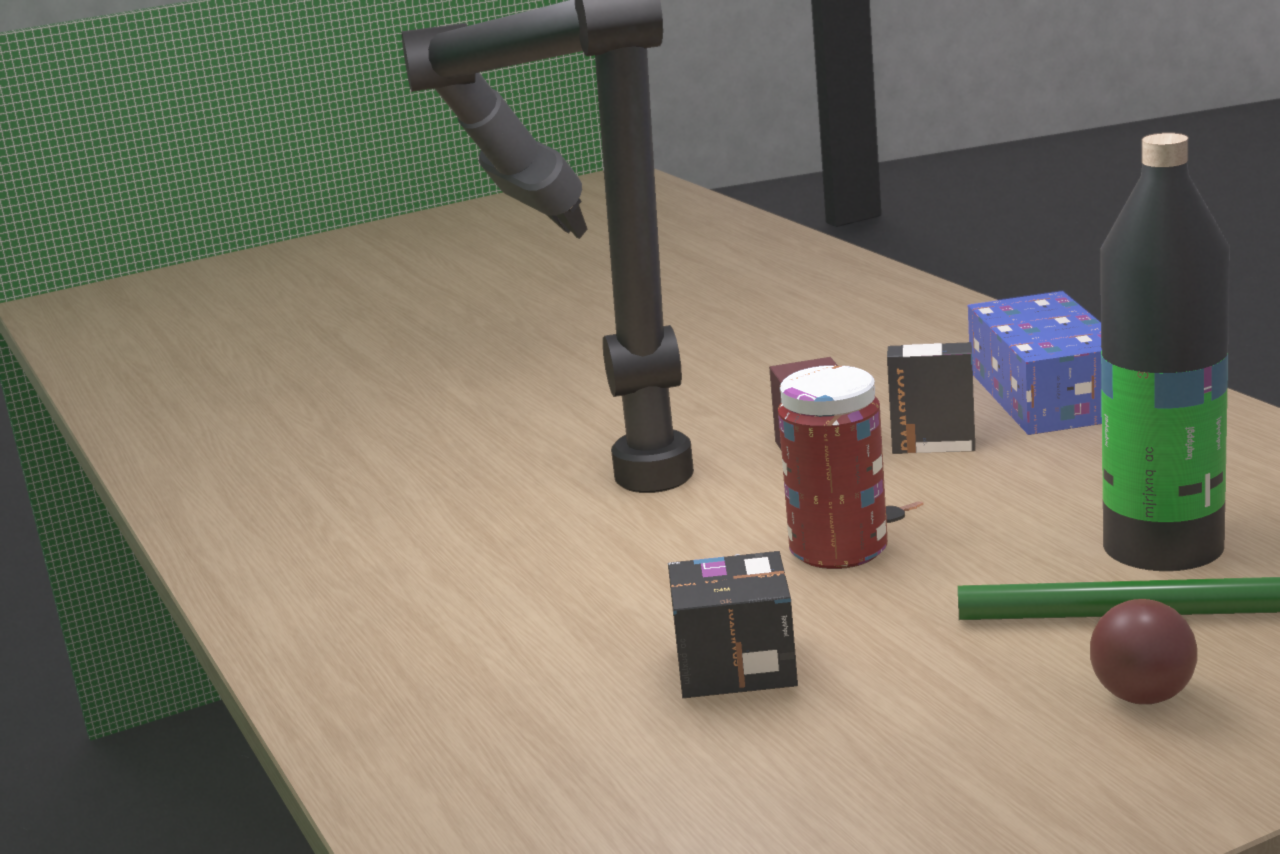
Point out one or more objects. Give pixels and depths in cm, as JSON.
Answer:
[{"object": "bottle", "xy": [1164, 370], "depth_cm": 128.7}, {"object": "box", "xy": [931, 398], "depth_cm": 156.8}]

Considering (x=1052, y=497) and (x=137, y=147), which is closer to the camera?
(x=1052, y=497)

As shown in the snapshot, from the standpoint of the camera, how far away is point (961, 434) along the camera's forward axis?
62.06 inches

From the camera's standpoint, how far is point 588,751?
3.926 ft

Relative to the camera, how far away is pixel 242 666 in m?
1.35

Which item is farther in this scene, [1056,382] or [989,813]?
[1056,382]

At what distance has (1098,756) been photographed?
1.13m

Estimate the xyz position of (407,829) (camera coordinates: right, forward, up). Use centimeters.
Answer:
(-14.3, 113.5, -24.8)

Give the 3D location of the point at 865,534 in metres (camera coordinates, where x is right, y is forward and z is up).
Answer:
(0.170, 1.389, -0.081)

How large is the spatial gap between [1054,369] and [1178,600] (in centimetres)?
35.7

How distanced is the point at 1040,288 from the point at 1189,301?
2.70 meters

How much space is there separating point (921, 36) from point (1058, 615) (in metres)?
3.88

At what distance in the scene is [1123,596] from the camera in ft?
4.18

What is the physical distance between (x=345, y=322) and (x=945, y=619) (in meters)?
1.00

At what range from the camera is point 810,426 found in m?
1.35

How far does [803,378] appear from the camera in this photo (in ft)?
4.56

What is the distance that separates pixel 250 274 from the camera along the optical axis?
2.33 meters

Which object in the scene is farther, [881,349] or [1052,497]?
[881,349]
